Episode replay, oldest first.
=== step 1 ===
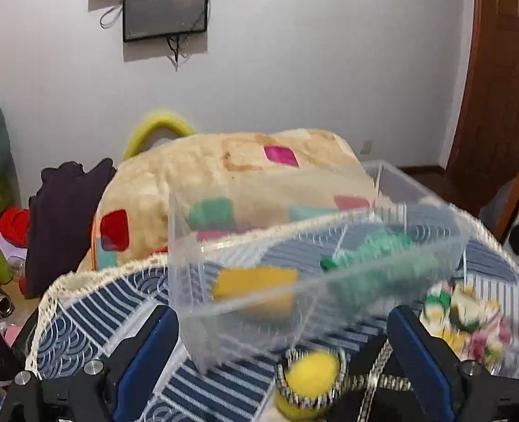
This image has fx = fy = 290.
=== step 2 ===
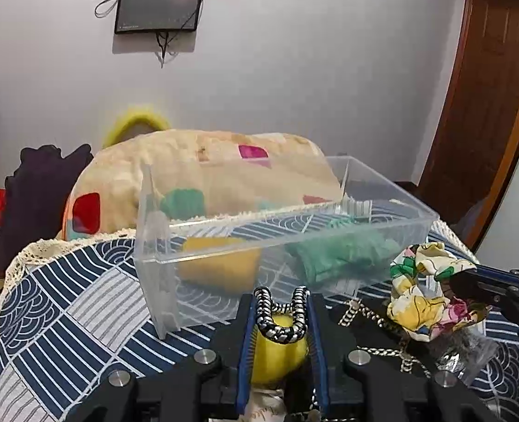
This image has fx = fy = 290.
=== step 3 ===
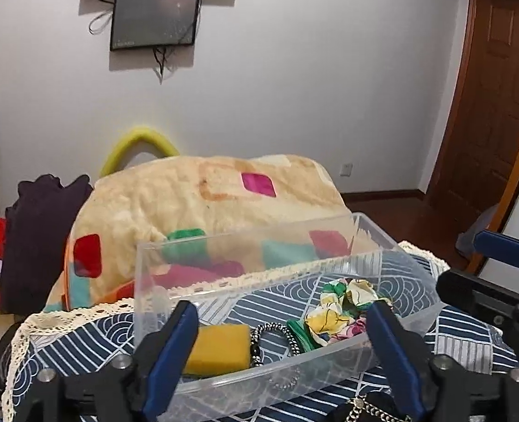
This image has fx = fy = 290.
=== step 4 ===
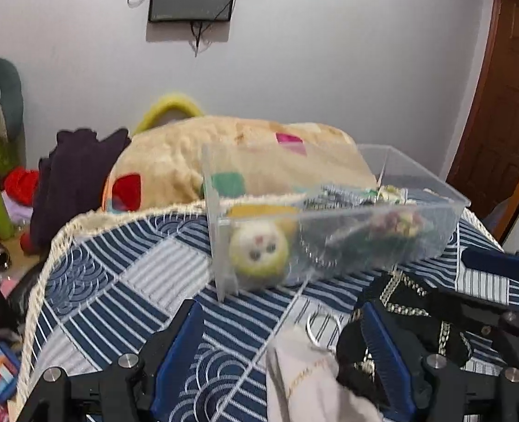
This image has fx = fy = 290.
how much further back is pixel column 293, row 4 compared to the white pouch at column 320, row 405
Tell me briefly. Just about 108.4 cm.
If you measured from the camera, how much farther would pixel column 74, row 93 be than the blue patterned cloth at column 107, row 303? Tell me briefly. I'd say 95.3 cm.
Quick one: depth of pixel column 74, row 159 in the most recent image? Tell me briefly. 58.5 cm from the camera.
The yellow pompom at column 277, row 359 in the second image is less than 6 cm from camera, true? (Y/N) N
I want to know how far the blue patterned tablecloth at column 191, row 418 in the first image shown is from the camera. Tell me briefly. 15.7 cm, roughly.
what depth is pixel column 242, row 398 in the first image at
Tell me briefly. The depth is 17.0 cm.
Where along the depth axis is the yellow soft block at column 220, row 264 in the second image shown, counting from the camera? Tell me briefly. 17.3 cm or so.
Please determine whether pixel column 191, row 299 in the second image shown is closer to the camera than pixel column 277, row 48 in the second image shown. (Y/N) Y
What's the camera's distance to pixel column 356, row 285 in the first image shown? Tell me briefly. It's roughly 18.2 cm from the lens.
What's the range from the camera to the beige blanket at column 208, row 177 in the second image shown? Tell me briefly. Maybe 30.7 cm.
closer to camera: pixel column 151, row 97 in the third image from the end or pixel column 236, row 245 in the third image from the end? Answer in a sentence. I'd say pixel column 236, row 245 in the third image from the end.
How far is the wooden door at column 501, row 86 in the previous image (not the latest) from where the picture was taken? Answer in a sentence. The wooden door at column 501, row 86 in the previous image (not the latest) sits about 127.2 cm away.
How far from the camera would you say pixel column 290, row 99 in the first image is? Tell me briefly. Looks like 148.4 cm.
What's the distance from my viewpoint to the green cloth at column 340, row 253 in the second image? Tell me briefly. 20.6 cm.
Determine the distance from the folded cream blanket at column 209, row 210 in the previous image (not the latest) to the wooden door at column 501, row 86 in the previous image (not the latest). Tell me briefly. Just about 205.2 cm.
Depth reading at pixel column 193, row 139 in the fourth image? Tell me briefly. 68.0 cm, roughly.
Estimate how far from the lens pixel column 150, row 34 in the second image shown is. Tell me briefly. Maybe 110.9 cm.
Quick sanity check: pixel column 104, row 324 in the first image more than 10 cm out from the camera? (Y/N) Y
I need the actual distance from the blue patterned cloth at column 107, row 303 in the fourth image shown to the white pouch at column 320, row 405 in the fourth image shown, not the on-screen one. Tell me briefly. approx 18.7 cm
